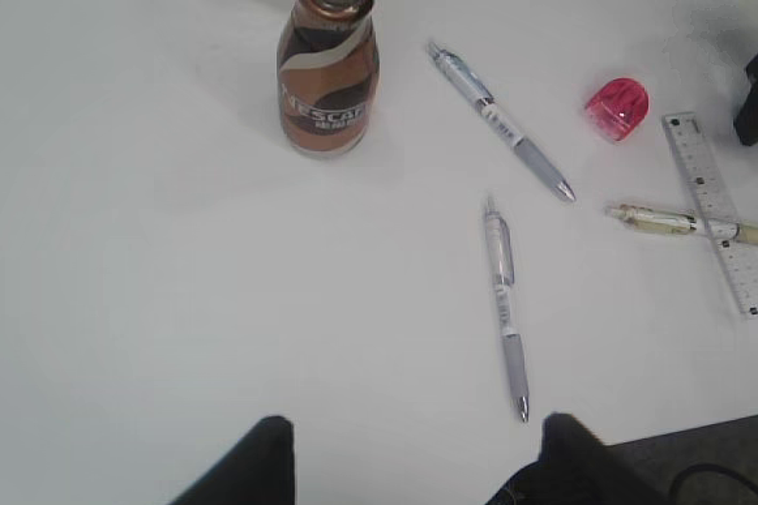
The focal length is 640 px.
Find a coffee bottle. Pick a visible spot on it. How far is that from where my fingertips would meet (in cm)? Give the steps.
Where the fingertips would meet: pixel (418, 461), depth ≈ 12.0 cm
Coffee bottle: pixel (328, 52), depth ≈ 31.9 cm
Ahead = object depth - fingertip depth = 31.9 - 12.0 = 19.9 cm
Right of the fingertips ≈ -4.1 cm
Down from the fingertips ≈ -15.0 cm
Total distance = √(ahead² + right² + down²) = √(19.9² + (-4.1)² + (-15.0)²) = 25.3 cm
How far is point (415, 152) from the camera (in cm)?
43.6
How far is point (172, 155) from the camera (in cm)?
40.6
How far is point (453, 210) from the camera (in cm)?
43.1
